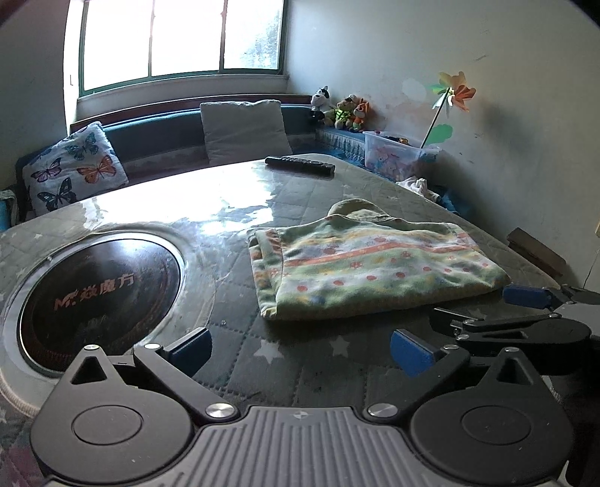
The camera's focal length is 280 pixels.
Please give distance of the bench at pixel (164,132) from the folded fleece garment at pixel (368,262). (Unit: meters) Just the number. 1.79
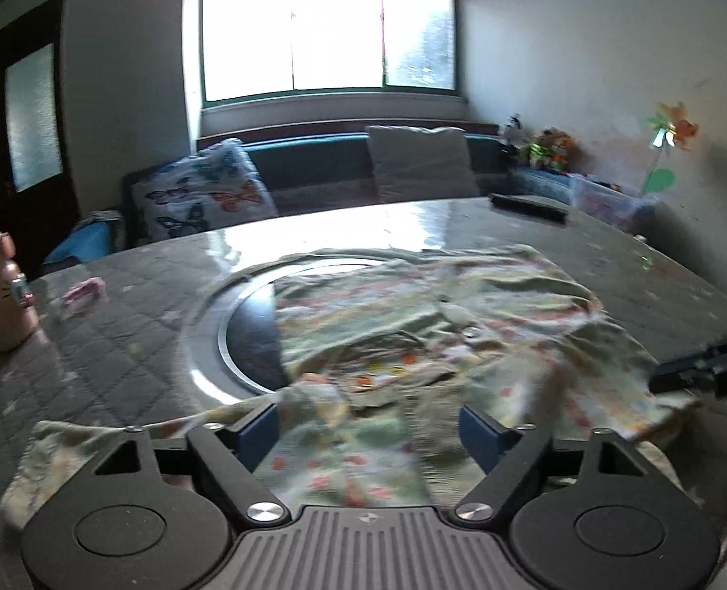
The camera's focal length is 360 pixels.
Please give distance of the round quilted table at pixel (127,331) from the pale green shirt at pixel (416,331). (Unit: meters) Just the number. 0.30
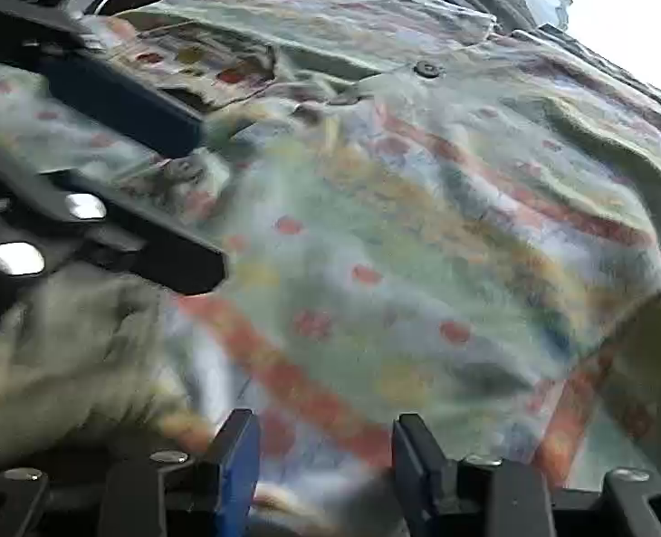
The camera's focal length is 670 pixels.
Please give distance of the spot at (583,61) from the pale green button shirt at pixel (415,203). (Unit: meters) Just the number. 0.19
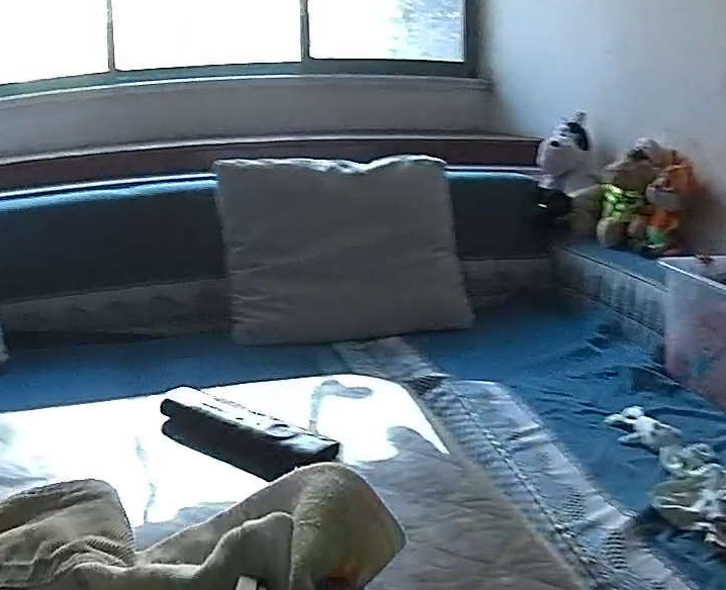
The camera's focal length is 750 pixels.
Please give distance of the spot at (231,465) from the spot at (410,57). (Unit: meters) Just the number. 2.59
